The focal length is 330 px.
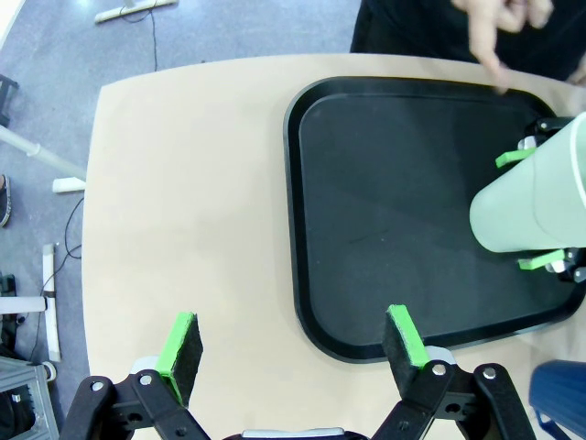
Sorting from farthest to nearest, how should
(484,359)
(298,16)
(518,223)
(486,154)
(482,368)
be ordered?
(298,16) → (486,154) → (484,359) → (518,223) → (482,368)

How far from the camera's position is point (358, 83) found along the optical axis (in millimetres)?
309

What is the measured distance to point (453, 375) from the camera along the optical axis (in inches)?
3.56

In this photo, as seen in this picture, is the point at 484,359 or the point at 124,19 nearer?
the point at 484,359

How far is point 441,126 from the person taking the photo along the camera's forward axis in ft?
1.01

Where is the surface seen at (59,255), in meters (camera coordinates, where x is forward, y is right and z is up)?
(1.168, -0.995, -0.125)

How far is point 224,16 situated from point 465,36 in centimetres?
139.4

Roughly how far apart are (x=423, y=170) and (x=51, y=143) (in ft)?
5.47

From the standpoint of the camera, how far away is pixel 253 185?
303mm

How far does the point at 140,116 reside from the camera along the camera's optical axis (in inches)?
12.47

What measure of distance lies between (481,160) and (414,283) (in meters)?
0.15

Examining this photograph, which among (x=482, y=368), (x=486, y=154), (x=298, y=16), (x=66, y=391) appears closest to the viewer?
(x=482, y=368)

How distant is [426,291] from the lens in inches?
11.12

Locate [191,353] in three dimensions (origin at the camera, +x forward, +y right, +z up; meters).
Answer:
(0.121, -0.040, -0.051)

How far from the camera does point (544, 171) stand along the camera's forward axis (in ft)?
0.54

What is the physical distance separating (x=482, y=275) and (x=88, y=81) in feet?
5.82

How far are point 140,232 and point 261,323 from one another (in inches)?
5.67

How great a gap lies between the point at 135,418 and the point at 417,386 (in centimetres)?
9.0

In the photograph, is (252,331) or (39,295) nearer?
(252,331)

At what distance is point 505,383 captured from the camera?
0.08m

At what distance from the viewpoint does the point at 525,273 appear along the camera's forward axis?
283 mm

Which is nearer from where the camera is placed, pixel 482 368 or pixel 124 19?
pixel 482 368

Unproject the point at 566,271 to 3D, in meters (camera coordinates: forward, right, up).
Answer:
(0.221, 0.244, -0.041)
